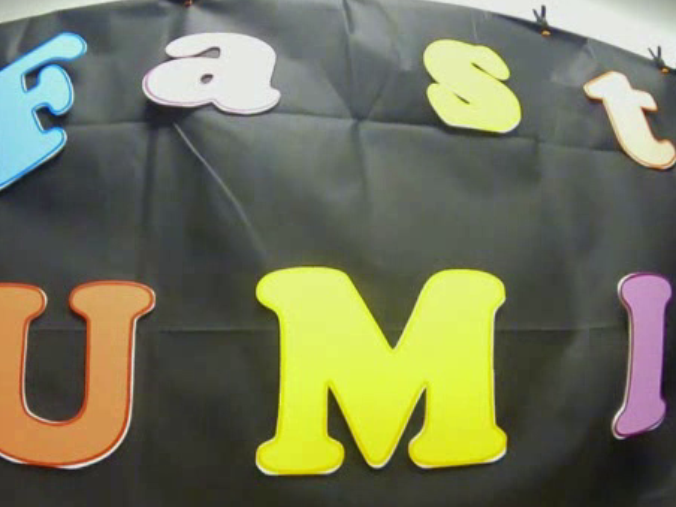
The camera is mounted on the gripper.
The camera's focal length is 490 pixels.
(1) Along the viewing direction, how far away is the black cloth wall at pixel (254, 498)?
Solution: 19.9in, roughly.
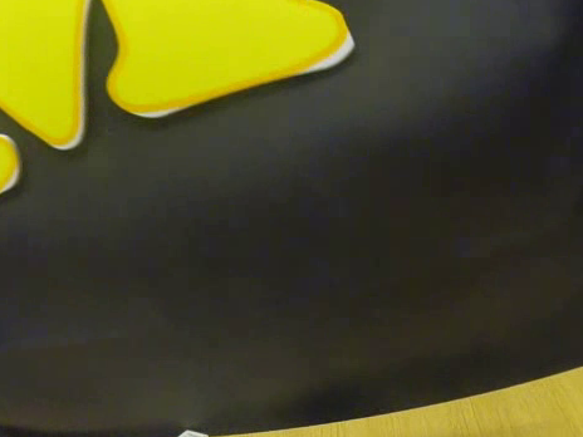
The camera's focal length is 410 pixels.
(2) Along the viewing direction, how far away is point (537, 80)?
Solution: 9.2in, roughly.
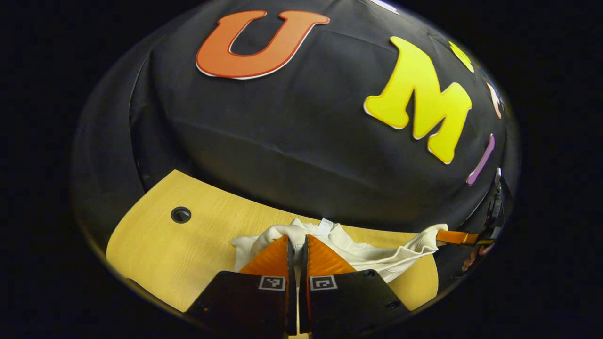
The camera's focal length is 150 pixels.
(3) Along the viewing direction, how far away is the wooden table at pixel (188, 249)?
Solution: 7.8in, roughly.
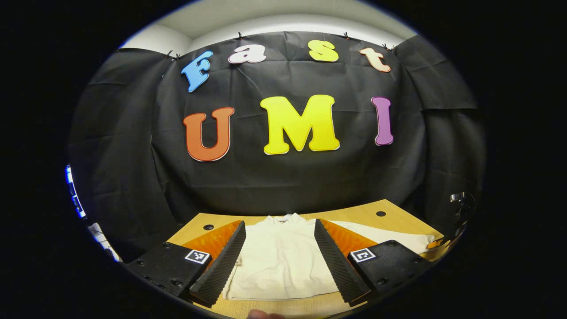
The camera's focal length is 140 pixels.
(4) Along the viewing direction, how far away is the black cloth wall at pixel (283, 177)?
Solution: 24.5in, roughly.
